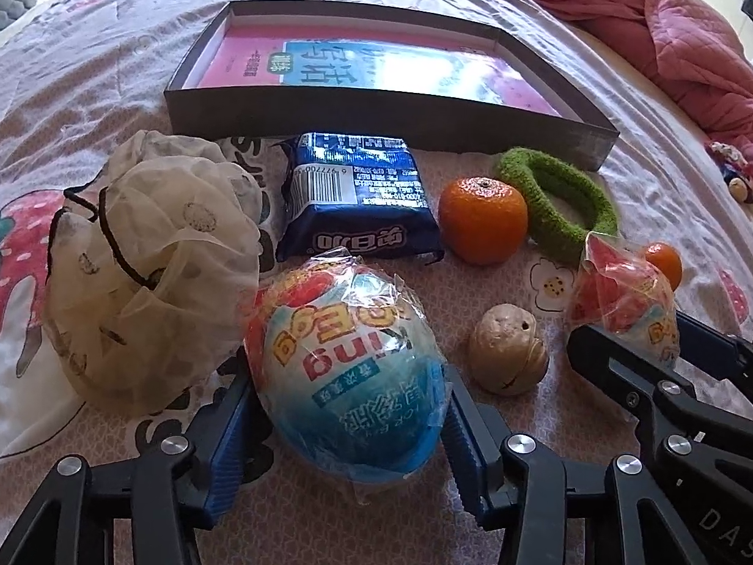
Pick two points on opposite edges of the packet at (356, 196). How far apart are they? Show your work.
True span ≈ 5.7 cm
Edge pixels: (282, 196), (426, 197)
Span in the image = √((426 − 282)² + (197 − 196)²) = 144 px
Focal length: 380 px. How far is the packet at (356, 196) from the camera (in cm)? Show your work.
Depth = focal length × true span / span in the image = 380 × 5.7 / 144 = 15.0 cm
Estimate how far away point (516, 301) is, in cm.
15.3
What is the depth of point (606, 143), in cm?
21.8
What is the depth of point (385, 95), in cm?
18.2
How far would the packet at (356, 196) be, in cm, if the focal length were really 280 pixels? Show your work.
Depth = focal length × true span / span in the image = 280 × 5.7 / 144 = 11.1 cm
